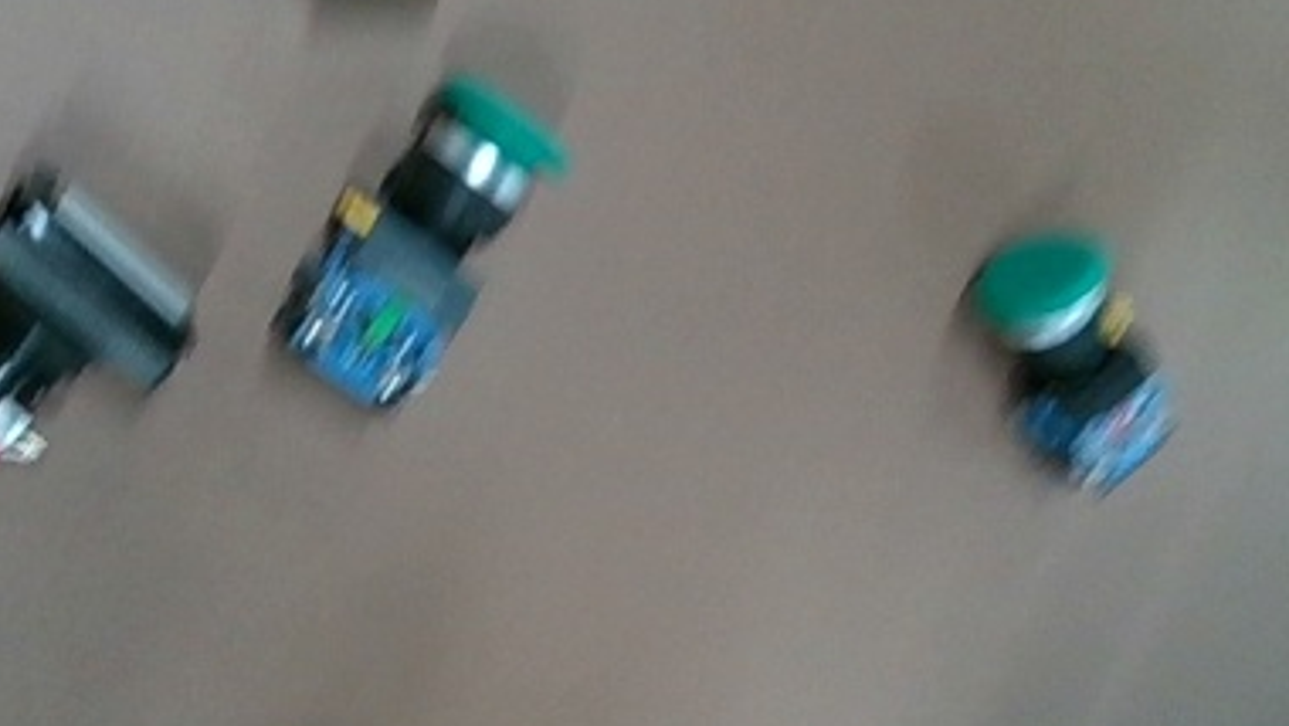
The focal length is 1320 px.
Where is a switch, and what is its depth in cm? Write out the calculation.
Position in the image: (385, 307)
Endpoints: (326, 379), (507, 96)
Size in pixels = √((507 - 326)² + (379 - 96)²) = 336 px
Physical size ≈ 8.0 cm
Distance = focal length × physical size / size in pixels = 1320 × 8.0 / 336 = 31.4 cm
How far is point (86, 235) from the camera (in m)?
0.290
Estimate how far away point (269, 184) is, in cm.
32.5
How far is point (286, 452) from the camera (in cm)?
34.3
